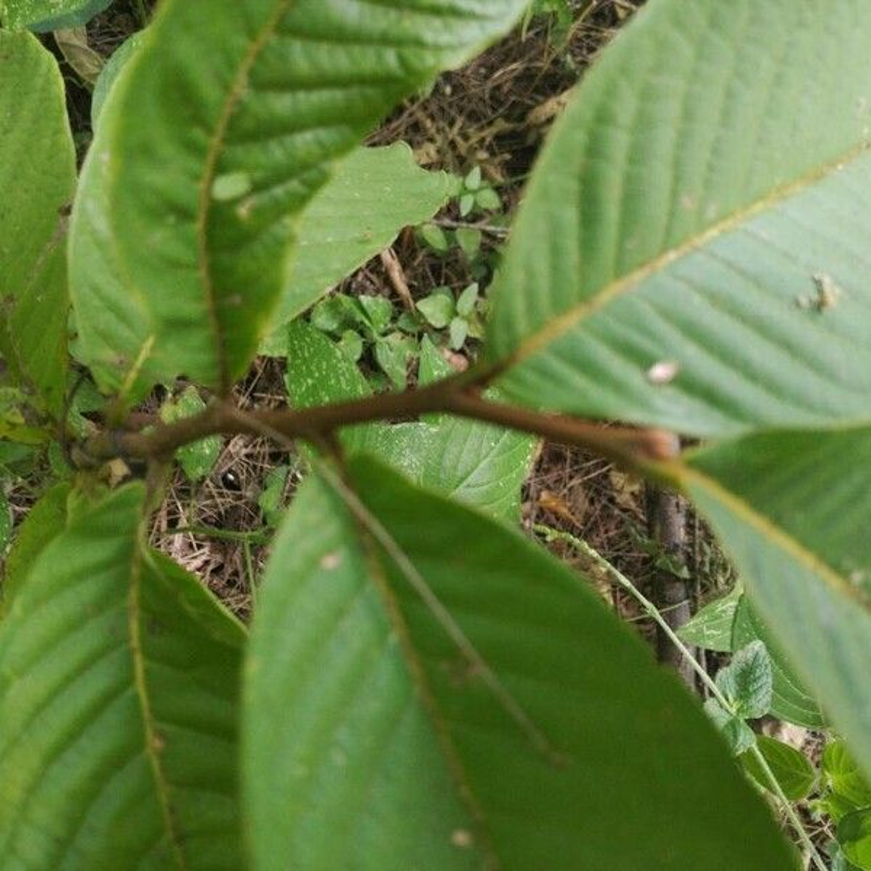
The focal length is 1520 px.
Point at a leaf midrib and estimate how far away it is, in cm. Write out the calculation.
Location: (424, 690)
Edge pixels: (357, 518), (494, 867)
Span in the image = sqrt((494 - 357)^2 + (867 - 518)^2) = 375 px
Real span: about 8.5 cm
Distance from the camera = focal length * real span / span in the image = 1520 * 8.5 / 375 = 34.5 cm
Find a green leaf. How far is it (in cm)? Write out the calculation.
Location: (469, 710)
Edge pixels: (256, 614), (787, 849)
Span in the image = sqrt((787 - 256)^2 + (849 - 614)^2) = 581 px
Real span: about 12.9 cm
Distance from the camera = focal length * real span / span in the image = 1520 * 12.9 / 581 = 33.7 cm
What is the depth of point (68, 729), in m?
0.39
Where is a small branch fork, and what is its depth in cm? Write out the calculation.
Location: (378, 410)
Edge pixels: (73, 449), (665, 431)
Span in the image = sqrt((665 - 73)^2 + (449 - 431)^2) = 592 px
Real span: about 14.1 cm
Distance from the camera = focal length * real span / span in the image = 1520 * 14.1 / 592 = 36.2 cm
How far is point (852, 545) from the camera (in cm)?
33.5
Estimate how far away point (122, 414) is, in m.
0.46
